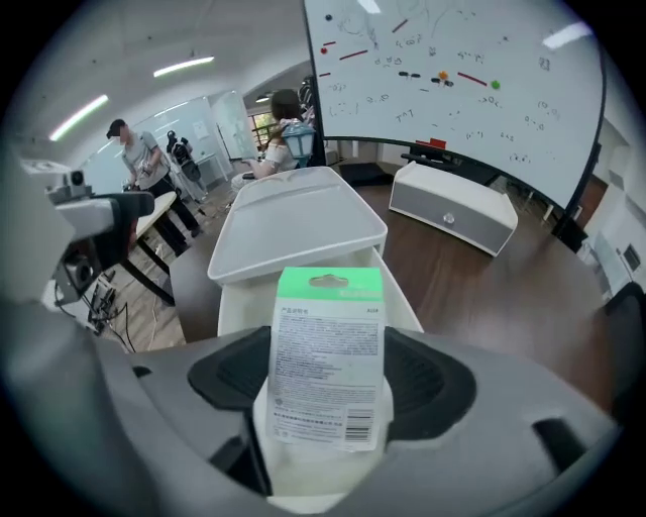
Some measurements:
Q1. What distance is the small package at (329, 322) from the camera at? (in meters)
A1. 0.085 m

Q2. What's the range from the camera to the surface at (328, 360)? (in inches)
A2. 3.0 in

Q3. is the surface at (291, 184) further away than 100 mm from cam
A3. yes

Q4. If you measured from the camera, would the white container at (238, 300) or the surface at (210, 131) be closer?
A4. the white container at (238, 300)

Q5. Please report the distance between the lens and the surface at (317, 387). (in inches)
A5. 2.8 in

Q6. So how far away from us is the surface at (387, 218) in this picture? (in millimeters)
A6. 302 mm

